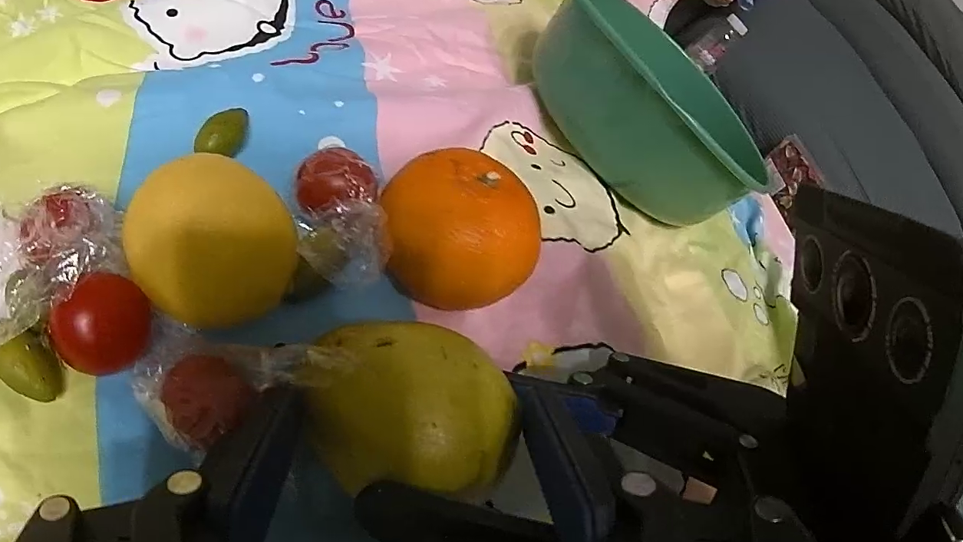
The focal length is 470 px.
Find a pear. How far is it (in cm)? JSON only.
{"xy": [417, 404], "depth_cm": 10.9}
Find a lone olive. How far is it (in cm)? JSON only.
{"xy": [222, 132], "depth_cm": 18.2}
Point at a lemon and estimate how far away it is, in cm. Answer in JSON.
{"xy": [210, 239], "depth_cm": 12.3}
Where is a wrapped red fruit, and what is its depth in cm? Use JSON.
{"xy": [202, 397], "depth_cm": 11.5}
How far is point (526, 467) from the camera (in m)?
0.160
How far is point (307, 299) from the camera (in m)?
0.167
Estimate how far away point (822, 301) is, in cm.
9.7
